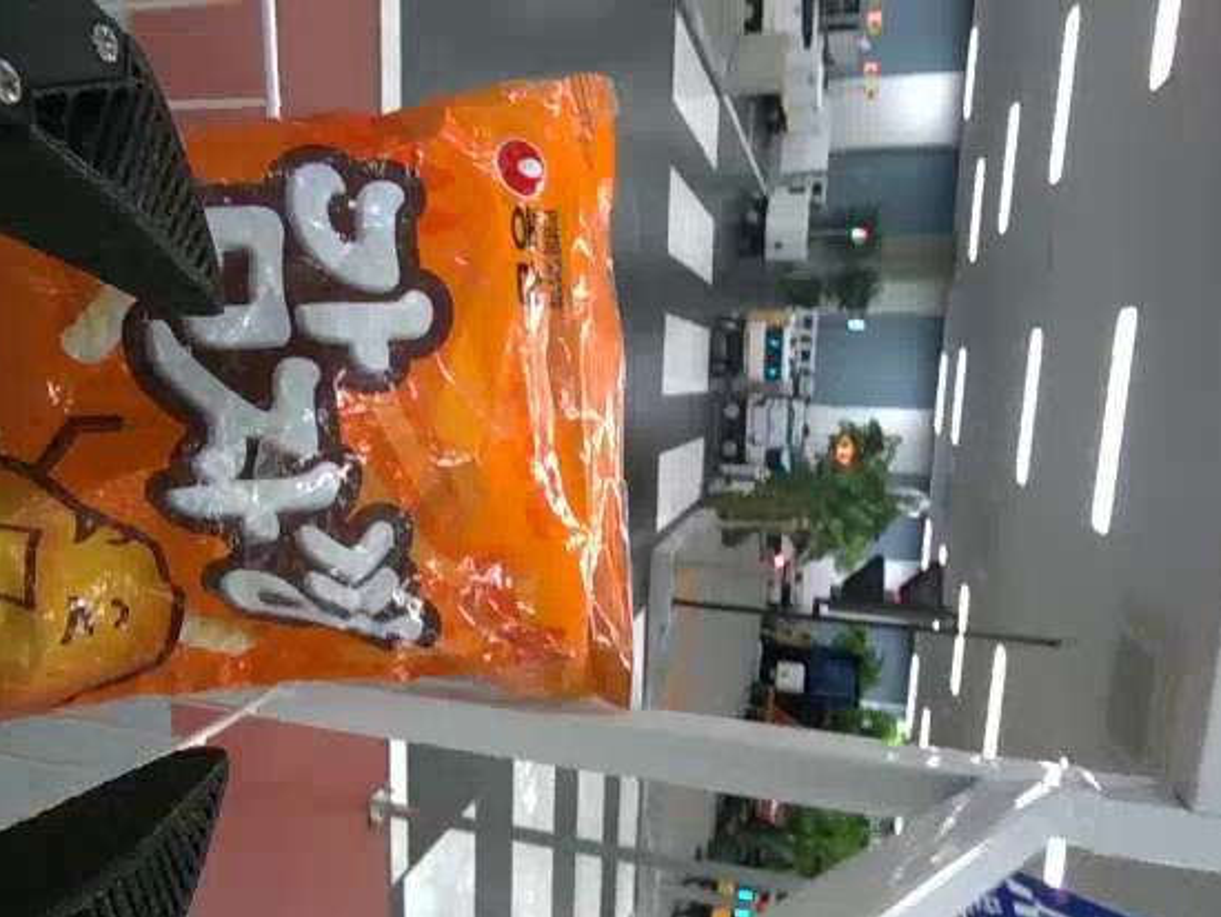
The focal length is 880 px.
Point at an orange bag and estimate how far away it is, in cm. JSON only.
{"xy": [496, 442], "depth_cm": 21.2}
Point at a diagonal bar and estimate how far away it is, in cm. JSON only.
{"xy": [829, 913], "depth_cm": 15.6}
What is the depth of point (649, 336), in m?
5.367
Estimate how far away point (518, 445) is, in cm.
21.5
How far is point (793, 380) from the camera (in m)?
7.986
